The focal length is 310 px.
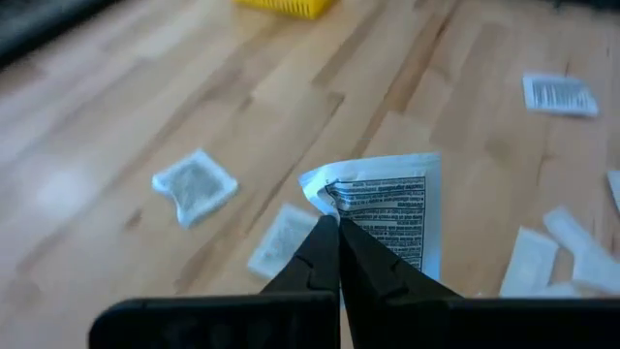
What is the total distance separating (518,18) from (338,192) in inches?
16.07

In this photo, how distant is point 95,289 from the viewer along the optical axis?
0.685ft

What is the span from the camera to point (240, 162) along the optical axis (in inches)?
10.45

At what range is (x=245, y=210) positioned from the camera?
239mm

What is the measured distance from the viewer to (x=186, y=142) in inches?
11.04

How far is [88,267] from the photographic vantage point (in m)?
0.218

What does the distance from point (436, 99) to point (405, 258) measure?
0.232 meters

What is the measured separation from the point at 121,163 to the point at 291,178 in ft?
0.489

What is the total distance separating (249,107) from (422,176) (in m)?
0.230

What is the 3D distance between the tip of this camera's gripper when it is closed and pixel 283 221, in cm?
12.7

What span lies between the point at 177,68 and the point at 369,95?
210mm

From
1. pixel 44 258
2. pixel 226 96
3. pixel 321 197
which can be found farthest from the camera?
pixel 226 96

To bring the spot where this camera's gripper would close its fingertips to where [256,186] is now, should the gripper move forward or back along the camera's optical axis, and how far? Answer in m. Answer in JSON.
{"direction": "forward", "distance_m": 0.141}

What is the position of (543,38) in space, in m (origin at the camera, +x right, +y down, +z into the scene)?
(0.260, -0.156, 0.348)

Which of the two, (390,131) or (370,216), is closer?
(370,216)

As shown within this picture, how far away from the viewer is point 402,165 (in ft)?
0.350

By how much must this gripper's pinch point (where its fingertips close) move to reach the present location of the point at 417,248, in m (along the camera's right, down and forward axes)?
(0.027, 0.006, 0.001)

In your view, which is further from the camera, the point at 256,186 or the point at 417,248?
the point at 256,186

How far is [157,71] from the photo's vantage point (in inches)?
13.37

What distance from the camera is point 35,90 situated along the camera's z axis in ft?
1.076

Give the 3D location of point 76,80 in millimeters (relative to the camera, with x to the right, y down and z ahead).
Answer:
(-256, -104, 335)

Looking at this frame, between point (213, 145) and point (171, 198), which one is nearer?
point (171, 198)

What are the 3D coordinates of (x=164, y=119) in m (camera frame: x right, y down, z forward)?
(-0.142, -0.055, 0.298)

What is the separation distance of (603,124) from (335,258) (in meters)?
0.327

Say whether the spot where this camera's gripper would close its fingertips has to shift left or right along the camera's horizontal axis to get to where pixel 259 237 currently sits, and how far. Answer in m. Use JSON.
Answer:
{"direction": "left", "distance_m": 0.049}

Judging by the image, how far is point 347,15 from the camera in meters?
0.389

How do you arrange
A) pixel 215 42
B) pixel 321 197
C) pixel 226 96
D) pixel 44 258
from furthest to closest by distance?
1. pixel 215 42
2. pixel 226 96
3. pixel 44 258
4. pixel 321 197
